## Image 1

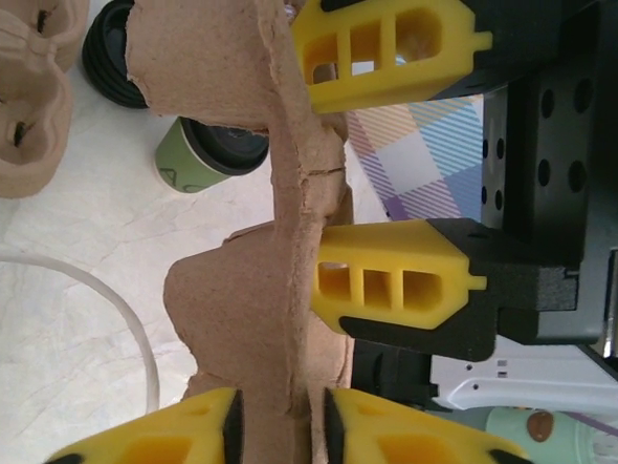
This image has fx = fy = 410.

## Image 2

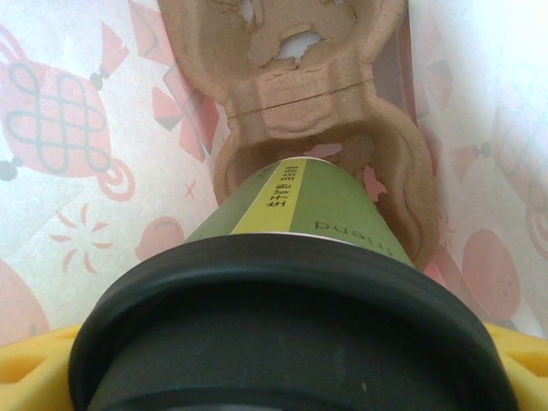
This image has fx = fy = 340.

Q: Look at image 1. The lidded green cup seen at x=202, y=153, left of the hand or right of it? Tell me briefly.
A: My answer: left.
